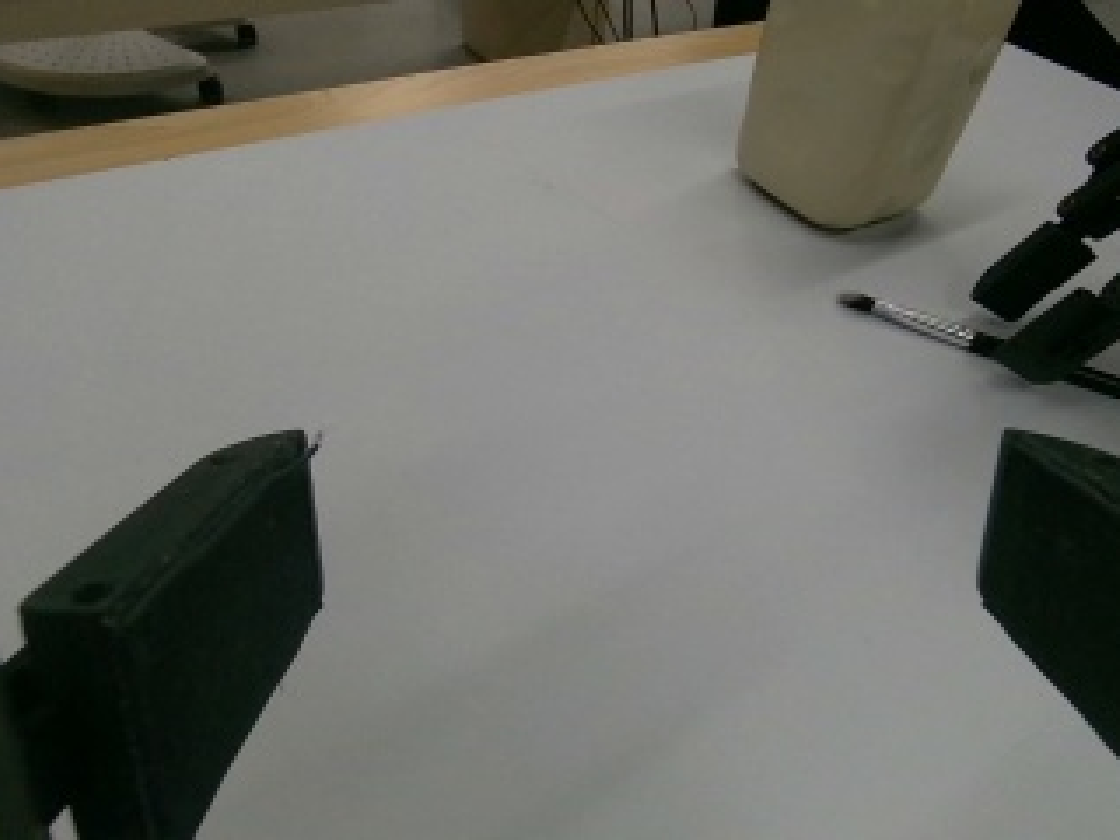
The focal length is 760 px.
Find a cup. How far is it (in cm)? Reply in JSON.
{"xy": [862, 106], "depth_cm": 31.3}
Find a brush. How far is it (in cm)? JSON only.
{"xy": [922, 323], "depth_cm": 30.9}
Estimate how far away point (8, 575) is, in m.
0.198
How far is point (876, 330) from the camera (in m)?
0.307
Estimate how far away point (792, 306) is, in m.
0.313
